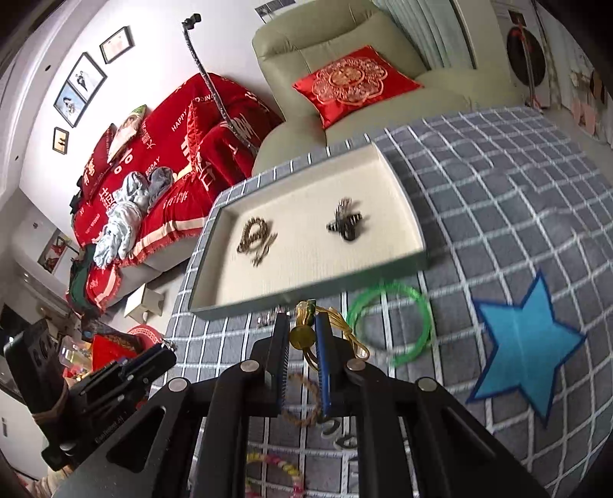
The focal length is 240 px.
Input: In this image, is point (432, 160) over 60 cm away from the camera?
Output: No.
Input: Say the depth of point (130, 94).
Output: Roughly 112.2 cm.
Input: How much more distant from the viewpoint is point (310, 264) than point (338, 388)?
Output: Roughly 19.9 cm.
